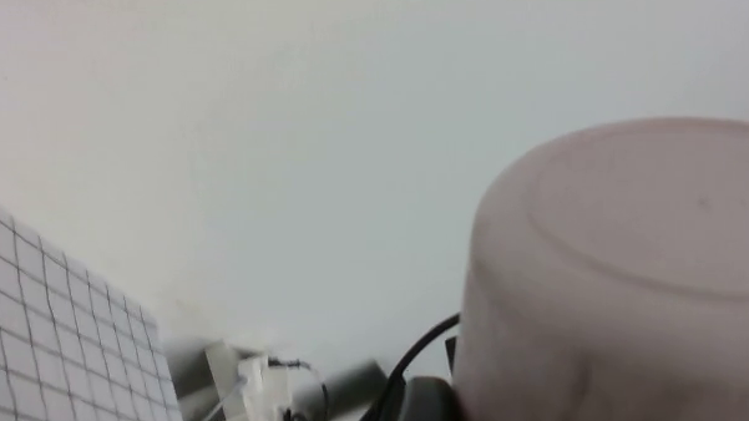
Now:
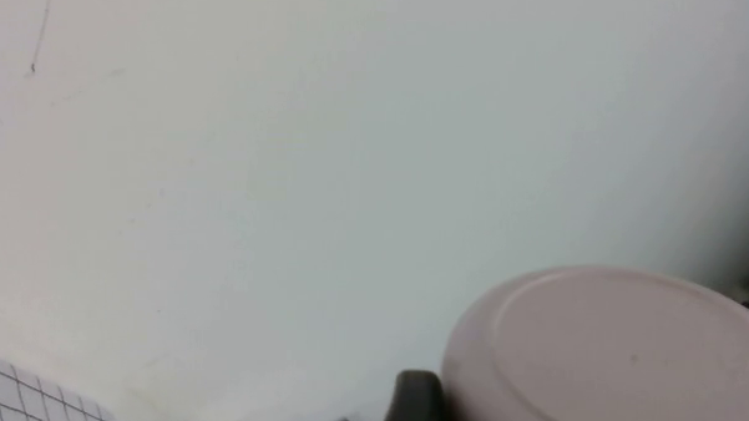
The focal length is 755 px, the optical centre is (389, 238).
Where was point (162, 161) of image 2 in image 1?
[229, 66]
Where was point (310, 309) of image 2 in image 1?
[355, 242]
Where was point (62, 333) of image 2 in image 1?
[115, 228]
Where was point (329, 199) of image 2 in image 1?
[388, 131]
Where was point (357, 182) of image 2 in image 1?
[418, 116]
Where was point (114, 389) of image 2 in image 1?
[157, 292]
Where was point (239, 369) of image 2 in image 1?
[279, 292]
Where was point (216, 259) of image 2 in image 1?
[269, 176]
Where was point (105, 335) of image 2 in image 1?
[155, 237]
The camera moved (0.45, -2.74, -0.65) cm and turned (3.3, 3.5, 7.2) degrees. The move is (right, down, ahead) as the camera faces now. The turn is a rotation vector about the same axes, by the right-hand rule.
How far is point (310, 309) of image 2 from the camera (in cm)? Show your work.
In image 1: (355, 242)
Lens distortion: small
Corrected for the turn = (355, 242) rotated by (-3.3, -3.5, -7.2) degrees = (312, 293)
Parallax in y = 293 - 309 = -16 px
Pixels from centre = 293 - 238 = 55 px
Depth = (focal length × move down - pixels from centre × move ahead) / parallax = (755 × (-2.74) - 55 × (-0.65)) / (-16) = (-2068.7 - (-35.75)) / (-16) = -2032.95 / (-16) = 127.1 cm
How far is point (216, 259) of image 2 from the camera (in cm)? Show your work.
In image 1: (269, 176)
Lens distortion: small
Corrected for the turn = (269, 176) rotated by (-3.3, -3.5, -7.2) degrees = (217, 238)
Parallax in y = 238 - 259 = -21 px
Pixels from centre = 238 - 238 = 0 px
Depth = (focal length × move down - pixels from centre × move ahead) / parallax = (755 × (-2.74) - 0 × (-0.65)) / (-21) = (-2068.7 - 0) / (-21) = -2068.7 / (-21) = 98.5 cm
